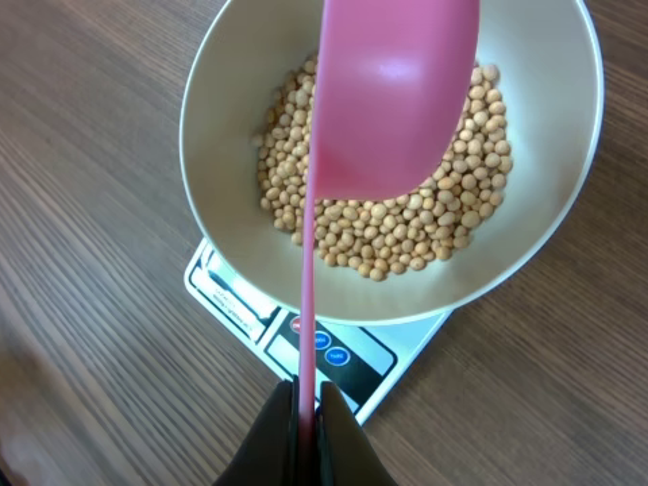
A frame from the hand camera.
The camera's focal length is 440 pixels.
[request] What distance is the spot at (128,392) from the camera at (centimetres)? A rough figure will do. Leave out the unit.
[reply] 33
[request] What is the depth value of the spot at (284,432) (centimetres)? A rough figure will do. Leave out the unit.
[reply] 7
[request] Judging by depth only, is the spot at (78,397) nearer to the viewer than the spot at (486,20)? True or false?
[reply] false
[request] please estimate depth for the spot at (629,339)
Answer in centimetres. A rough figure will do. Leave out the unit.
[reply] 23
